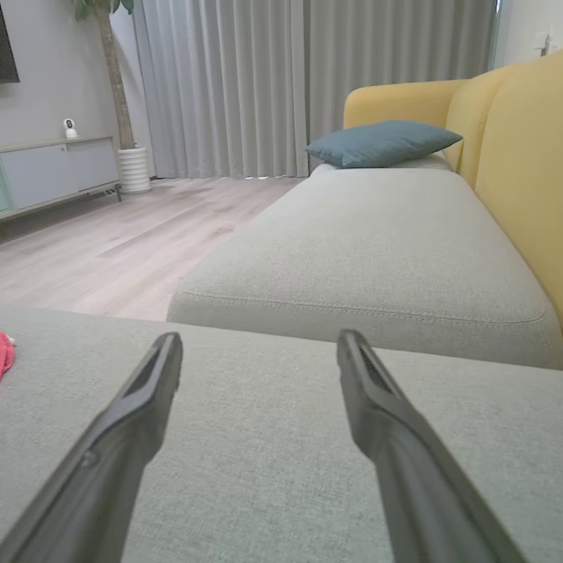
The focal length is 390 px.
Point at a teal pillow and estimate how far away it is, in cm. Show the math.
Location: (375, 145)
Edge pixels: (318, 157), (449, 131)
Span in the image = sqrt((449 - 318)^2 + (157 - 131)^2) = 134 px
Real span ≈ 50.8 cm
Distance from the camera = focal length * real span / span in the image = 390 * 50.8 / 134 = 147.9 cm
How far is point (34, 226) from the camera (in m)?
2.559
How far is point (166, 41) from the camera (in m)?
3.467
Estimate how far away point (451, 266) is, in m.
0.547
